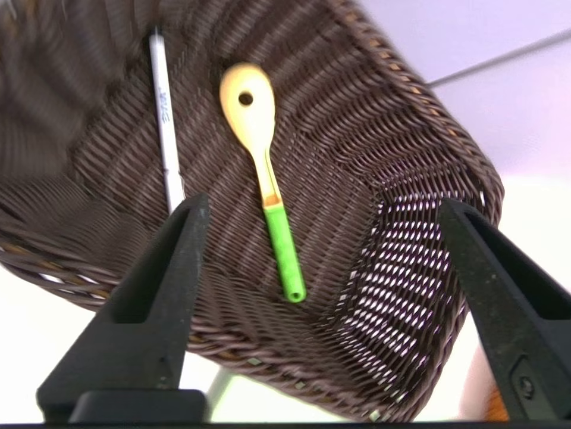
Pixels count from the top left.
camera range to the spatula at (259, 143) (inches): 10.8
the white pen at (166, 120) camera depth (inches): 9.9
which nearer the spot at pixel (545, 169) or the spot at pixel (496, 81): spot at pixel (496, 81)
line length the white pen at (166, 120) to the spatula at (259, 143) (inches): 2.5
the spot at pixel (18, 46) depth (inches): 5.7
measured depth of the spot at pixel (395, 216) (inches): 13.2
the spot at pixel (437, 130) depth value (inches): 10.2
